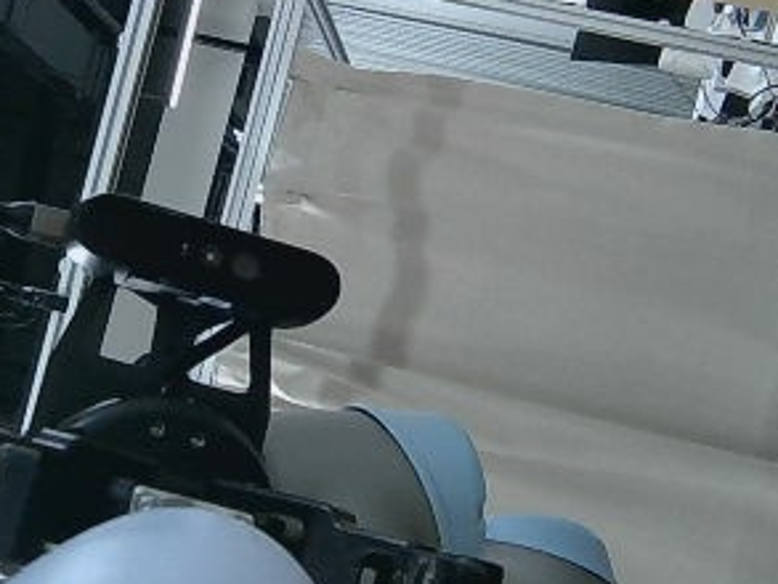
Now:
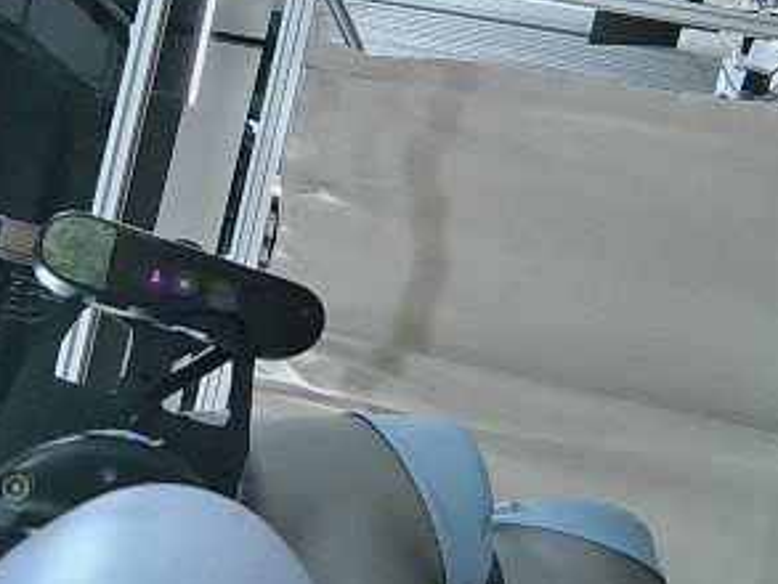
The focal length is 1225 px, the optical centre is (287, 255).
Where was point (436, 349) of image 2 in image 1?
[414, 362]
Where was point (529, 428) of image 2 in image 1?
[504, 444]
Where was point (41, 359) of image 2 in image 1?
moved
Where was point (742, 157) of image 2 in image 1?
[720, 182]
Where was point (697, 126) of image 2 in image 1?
[677, 149]
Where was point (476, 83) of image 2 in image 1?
[460, 100]
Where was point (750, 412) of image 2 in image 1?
[721, 434]
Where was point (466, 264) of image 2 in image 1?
[445, 279]
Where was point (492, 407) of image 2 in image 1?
[467, 422]
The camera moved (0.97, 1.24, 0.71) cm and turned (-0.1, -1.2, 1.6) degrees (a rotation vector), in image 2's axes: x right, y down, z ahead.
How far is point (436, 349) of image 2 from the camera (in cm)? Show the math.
Same point in image 1: (414, 362)
Lens distortion: small
With the camera's turn undone = (414, 362) rotated by (0.1, 1.2, -1.6) degrees = (443, 356)
Disparity in x = 443 - 436 = 7 px, too small to triangulate
Depth ≈ 200.1 cm
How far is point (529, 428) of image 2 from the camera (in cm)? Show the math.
Same point in image 1: (504, 444)
Lens distortion: small
With the camera's turn undone = (504, 444) rotated by (0.1, 1.2, -1.6) degrees = (536, 436)
Disparity in y = 436 - 428 = 8 px, too small to triangulate
Depth ≈ 192.3 cm
